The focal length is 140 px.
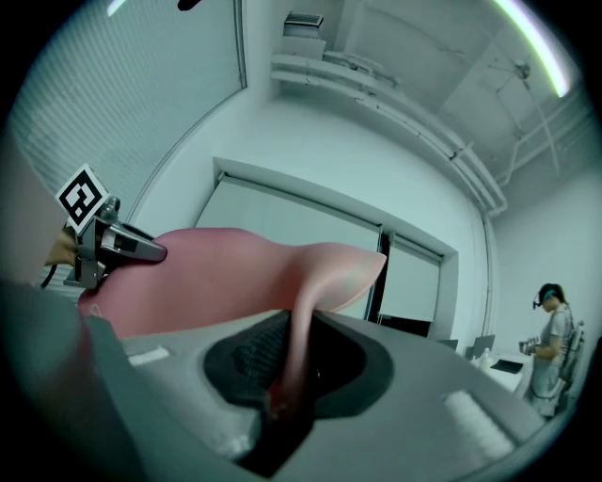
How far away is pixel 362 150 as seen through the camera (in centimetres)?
102.2

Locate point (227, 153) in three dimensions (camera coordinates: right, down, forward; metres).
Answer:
(-0.517, -0.597, 0.828)

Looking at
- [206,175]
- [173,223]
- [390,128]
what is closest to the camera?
[173,223]

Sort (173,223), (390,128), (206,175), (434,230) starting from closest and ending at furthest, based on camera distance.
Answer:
(173,223), (206,175), (434,230), (390,128)

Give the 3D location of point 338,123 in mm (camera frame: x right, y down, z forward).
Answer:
(340, -1088, 1087)

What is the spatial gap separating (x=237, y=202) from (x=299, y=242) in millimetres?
506

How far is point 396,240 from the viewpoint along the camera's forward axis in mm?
1032

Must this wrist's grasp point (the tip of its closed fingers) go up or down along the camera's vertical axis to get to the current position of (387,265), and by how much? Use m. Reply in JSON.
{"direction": "down", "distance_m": 0.141}

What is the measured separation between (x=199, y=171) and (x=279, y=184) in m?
0.546

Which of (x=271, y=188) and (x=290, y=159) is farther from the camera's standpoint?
(x=271, y=188)

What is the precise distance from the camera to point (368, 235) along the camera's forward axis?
970 mm

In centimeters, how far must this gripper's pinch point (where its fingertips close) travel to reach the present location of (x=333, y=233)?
86.4

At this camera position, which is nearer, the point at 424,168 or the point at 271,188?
the point at 271,188

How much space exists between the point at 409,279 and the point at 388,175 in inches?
34.29

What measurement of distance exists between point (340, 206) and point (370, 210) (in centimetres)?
20.3

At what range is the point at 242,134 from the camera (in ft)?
2.941

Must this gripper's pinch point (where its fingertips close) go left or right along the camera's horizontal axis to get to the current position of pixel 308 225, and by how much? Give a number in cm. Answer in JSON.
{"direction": "right", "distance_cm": 4.8}

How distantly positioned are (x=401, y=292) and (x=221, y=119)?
1.825 m

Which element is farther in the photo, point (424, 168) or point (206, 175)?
point (424, 168)

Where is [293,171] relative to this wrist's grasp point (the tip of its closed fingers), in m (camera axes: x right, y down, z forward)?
(-0.049, -0.488, 0.744)

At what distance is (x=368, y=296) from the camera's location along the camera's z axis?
0.871m

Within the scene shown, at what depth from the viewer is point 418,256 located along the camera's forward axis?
41.69 inches

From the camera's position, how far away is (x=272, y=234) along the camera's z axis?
0.883m

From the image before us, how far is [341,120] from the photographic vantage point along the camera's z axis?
3.650 feet

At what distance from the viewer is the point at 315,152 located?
36.61 inches

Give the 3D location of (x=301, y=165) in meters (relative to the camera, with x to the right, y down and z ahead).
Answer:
(-0.002, -0.496, 0.876)

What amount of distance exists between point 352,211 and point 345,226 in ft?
0.407
